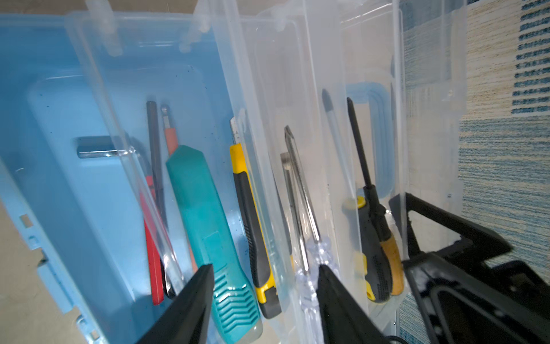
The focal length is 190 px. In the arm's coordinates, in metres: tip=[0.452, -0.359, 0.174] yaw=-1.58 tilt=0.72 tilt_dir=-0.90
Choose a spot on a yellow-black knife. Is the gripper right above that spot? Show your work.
Yellow-black knife: at (253, 223)
Where the gripper would land: (219, 238)
Offset right in the image ≈ 0.027 m
Offset up in the image ≈ 0.006 m
Image right, in the arm's axes = (cos(yaw), sin(yaw)) = (cos(-1.58), sin(-1.58)) = (-0.009, -1.000)
Image up, in the arm's axes = (-sin(yaw), cos(yaw)) = (1.000, -0.009)
Move = offset right × image right + offset up × image up = 0.027 × (-0.009, -1.000) + 0.006 × (1.000, -0.009) = (0.006, -0.027) m
New position = tip + move = (0.452, -0.359) + (0.006, -0.027) = (0.458, -0.386) m
Length of the move = √(0.006² + (-0.027)²) = 0.028 m
Lined up (within 0.02 m)? 0.028 ≥ 0.02, so no
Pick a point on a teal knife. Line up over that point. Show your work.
Teal knife: at (208, 223)
Where the gripper would land: (219, 238)
Offset right in the image ≈ -0.007 m
Offset up in the image ≈ 0.011 m
Image right, in the arm's axes = (cos(yaw), sin(yaw)) = (cos(-1.58), sin(-1.58)) = (-0.009, -1.000)
Image up, in the arm's axes = (-sin(yaw), cos(yaw)) = (1.000, -0.009)
Move = offset right × image right + offset up × image up = -0.007 × (-0.009, -1.000) + 0.011 × (1.000, -0.009) = (0.011, 0.007) m
New position = tip + move = (0.452, -0.359) + (0.011, 0.007) = (0.463, -0.352) m
Length of the move = √(0.011² + 0.007²) = 0.013 m
Already lined up (within 0.02 m)? 0.013 < 0.02, so yes
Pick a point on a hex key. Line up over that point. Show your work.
Hex key: at (101, 150)
Where the gripper would land: (219, 238)
Offset right in the image ≈ -0.073 m
Offset up in the image ≈ 0.060 m
Image right, in the arm's axes = (cos(yaw), sin(yaw)) = (cos(-1.58), sin(-1.58)) = (-0.009, -1.000)
Image up, in the arm's axes = (-sin(yaw), cos(yaw)) = (1.000, -0.009)
Move = offset right × image right + offset up × image up = -0.073 × (-0.009, -1.000) + 0.060 × (1.000, -0.009) = (0.061, 0.072) m
New position = tip + move = (0.452, -0.359) + (0.061, 0.072) = (0.513, -0.287) m
Length of the move = √(0.061² + 0.072²) = 0.094 m
Already lined up (within 0.02 m)? 0.094 ≥ 0.02, so no
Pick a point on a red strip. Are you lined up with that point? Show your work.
Red strip: at (153, 253)
Where the gripper would land: (219, 238)
Offset right in the image ≈ -0.034 m
Offset up in the image ≈ -0.037 m
Image right, in the arm's axes = (cos(yaw), sin(yaw)) = (cos(-1.58), sin(-1.58)) = (-0.009, -1.000)
Image up, in the arm's axes = (-sin(yaw), cos(yaw)) = (1.000, -0.009)
Move = offset right × image right + offset up × image up = -0.034 × (-0.009, -1.000) + (-0.037) × (1.000, -0.009) = (-0.037, 0.034) m
New position = tip + move = (0.452, -0.359) + (-0.037, 0.034) = (0.415, -0.325) m
Length of the move = √((-0.037)² + 0.034²) = 0.050 m
Lined up (within 0.02 m)? 0.050 ≥ 0.02, so no
